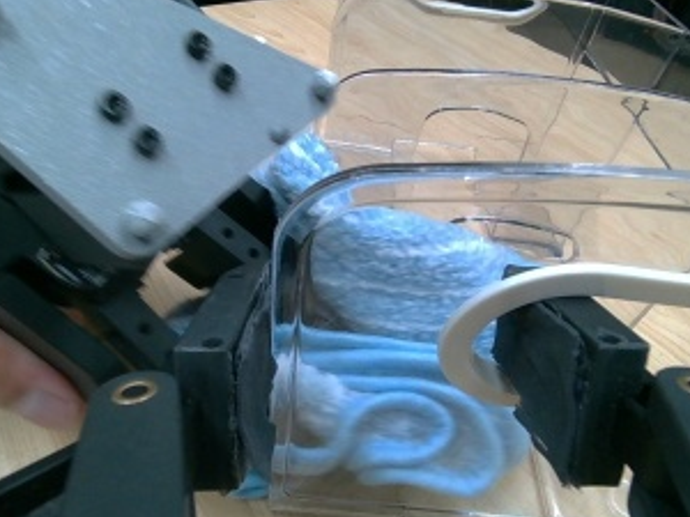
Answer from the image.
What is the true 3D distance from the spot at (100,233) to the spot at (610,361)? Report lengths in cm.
7.6 cm.
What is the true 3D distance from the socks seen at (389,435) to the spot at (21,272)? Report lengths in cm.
10.4 cm.
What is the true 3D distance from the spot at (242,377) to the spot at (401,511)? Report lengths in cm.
13.0 cm.
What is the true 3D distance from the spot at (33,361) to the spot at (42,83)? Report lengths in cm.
8.3 cm.
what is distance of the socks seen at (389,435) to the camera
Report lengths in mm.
145 mm.
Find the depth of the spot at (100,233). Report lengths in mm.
75 mm.
